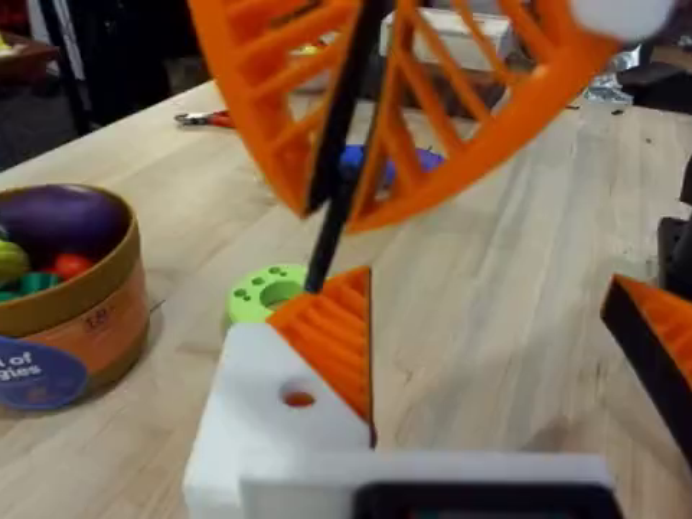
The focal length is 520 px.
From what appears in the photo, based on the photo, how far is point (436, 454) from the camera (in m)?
0.083

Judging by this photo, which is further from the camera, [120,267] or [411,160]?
[120,267]

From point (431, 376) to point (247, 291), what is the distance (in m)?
0.156

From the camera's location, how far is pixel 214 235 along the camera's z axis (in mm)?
516

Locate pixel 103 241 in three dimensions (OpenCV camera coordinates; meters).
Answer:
(-0.167, -0.012, 0.369)

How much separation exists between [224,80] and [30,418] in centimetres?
30.7

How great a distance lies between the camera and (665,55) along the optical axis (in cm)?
160.6

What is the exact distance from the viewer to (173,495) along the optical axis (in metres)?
0.298

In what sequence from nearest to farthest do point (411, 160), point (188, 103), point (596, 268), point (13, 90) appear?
point (411, 160) → point (596, 268) → point (188, 103) → point (13, 90)

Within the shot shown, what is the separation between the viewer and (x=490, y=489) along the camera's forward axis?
8.0 cm

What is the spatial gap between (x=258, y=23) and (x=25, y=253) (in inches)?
12.30

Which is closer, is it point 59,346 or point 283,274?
point 59,346

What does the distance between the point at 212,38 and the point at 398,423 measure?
10.79 inches

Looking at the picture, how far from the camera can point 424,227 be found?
1.754 ft

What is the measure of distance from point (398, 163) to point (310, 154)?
24 millimetres

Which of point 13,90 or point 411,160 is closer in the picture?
point 411,160

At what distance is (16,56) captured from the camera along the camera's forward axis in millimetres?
1365

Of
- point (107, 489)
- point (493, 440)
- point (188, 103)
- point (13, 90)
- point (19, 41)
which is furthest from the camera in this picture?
point (13, 90)

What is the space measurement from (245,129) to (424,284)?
0.344 metres

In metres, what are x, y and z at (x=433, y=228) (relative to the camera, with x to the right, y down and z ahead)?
(0.089, -0.032, 0.533)

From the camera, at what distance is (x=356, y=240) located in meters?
0.513

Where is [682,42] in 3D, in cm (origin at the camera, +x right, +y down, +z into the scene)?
(112.4, -72.4, 171.9)

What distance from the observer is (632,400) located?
0.357 meters
